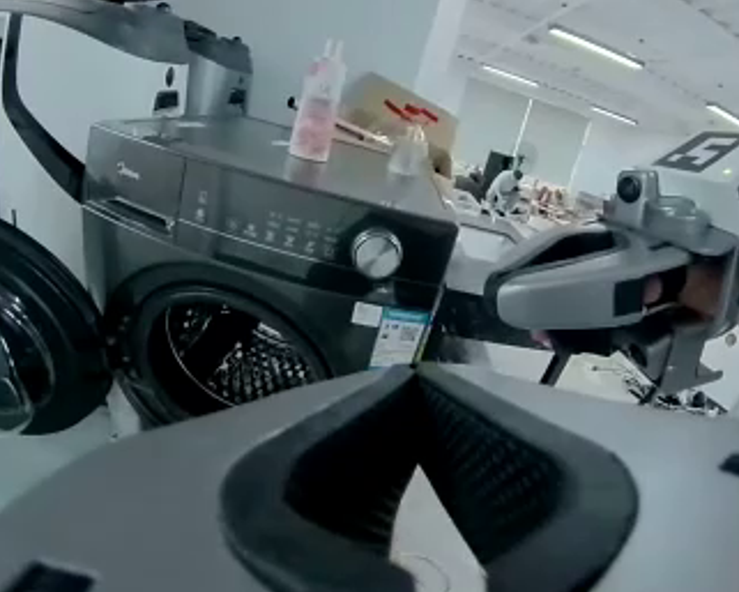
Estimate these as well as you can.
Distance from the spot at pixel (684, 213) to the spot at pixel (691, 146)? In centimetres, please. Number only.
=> 6.1
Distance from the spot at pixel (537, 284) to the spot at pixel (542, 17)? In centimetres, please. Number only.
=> 415.0
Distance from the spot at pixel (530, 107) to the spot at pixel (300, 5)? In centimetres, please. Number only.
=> 449.1
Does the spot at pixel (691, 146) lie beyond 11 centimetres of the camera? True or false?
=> True.
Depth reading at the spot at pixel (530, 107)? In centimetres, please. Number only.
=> 444.9
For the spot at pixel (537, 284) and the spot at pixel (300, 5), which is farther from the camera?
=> spot at pixel (300, 5)
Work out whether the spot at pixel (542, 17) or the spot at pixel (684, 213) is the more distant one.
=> spot at pixel (542, 17)
